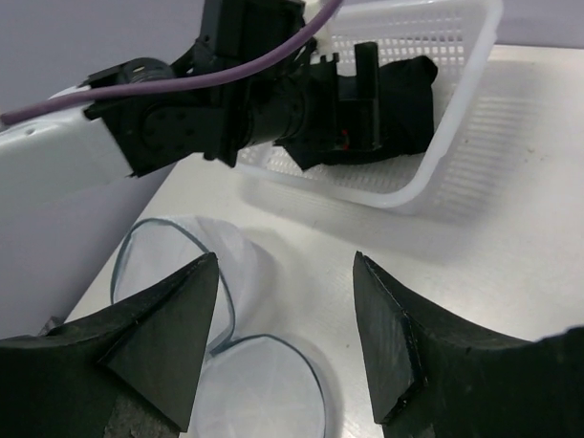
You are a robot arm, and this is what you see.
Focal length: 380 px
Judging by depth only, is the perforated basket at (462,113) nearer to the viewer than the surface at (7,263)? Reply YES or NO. YES.
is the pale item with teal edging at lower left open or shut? It's open, with its teal-edged flap raised.
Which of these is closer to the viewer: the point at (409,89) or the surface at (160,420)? The surface at (160,420), by the look of it.
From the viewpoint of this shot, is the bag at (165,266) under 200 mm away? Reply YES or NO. NO.
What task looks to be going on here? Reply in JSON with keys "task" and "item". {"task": "moving laundry between a basket and a mesh bag", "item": "black fabric item"}
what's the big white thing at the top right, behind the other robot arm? white perforated plastic basket
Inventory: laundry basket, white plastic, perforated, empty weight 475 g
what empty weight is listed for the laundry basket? 475 g
